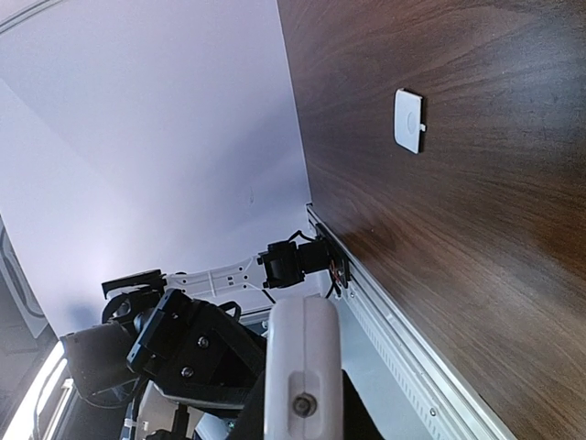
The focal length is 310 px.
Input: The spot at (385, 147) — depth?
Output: ~305 mm
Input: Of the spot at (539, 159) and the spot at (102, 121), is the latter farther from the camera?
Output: yes
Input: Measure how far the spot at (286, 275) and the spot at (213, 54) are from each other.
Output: ~539 mm
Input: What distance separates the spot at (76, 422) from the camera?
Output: ~515 mm
